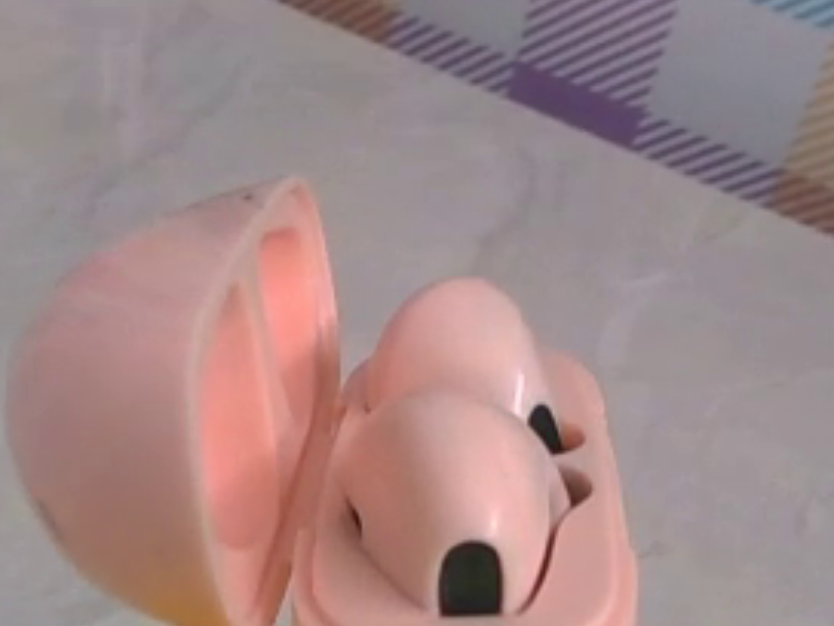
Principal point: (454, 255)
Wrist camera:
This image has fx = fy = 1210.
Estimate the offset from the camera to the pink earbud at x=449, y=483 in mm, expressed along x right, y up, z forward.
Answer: (0, -14, 72)
